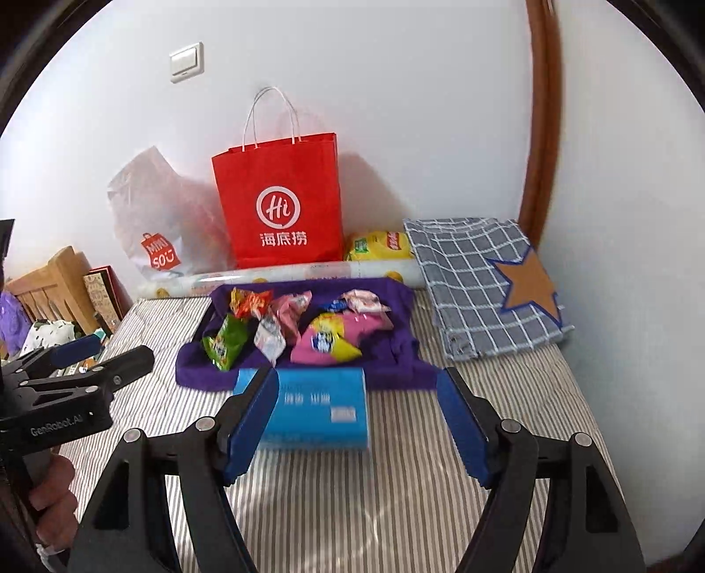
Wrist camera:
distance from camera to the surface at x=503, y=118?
Measured from the camera, the surface at x=503, y=118 is 445 millimeters away.
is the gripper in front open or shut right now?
it's open, with its two blue-padded fingers spread apart.
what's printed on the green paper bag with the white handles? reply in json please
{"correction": "the paper bag with white handles is red, not green", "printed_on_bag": "a white circle with 'Hi' in it and white chinese characters below"}
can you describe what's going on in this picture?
a gripper is held over a striped cloth surface, with a purple fabric bin full of colorful snack packets and a blue box in front of it. behind the bin are a couple of shopping bags, a long clear-wrapped roll and a yellow packet, with a folded checked cloth with a star on it to the right. a hand holding another black device shows at the left edge.
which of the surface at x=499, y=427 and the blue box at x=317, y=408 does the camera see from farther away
Of the two, the surface at x=499, y=427 and the blue box at x=317, y=408, the farther is the blue box at x=317, y=408.
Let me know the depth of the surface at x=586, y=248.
The camera sees the surface at x=586, y=248 at a depth of 401 millimeters.
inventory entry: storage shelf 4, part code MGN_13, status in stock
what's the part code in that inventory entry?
the part code is MGN_13.
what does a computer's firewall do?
it filters network traffic and blocks connections that aren't allowed by its rules.
